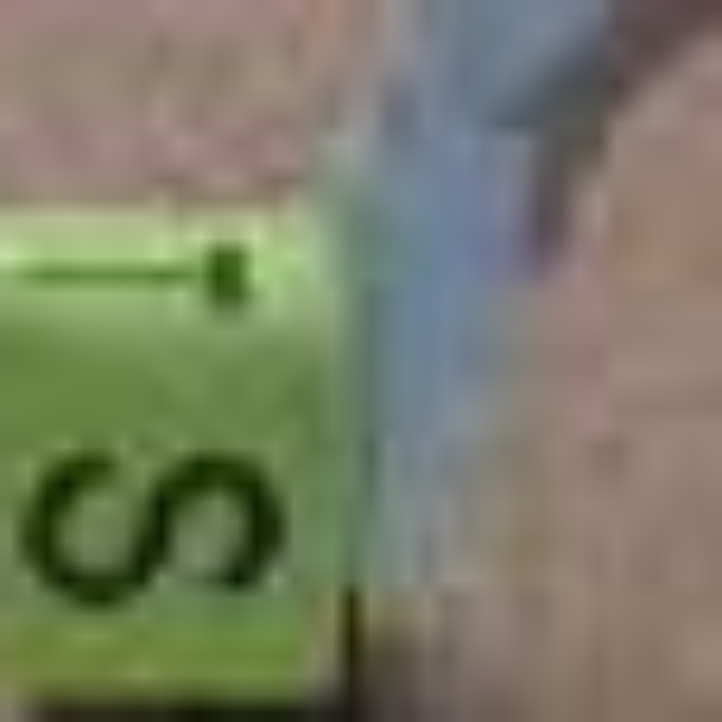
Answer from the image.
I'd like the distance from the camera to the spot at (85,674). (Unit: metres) Around 0.191 m.
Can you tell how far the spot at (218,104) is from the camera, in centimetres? Around 34.0 cm.
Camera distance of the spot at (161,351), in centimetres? Around 17.8 cm.
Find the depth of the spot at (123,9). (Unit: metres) Around 0.361 m.
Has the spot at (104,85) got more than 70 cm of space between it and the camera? No.
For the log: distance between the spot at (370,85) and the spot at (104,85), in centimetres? Around 4.5 cm.
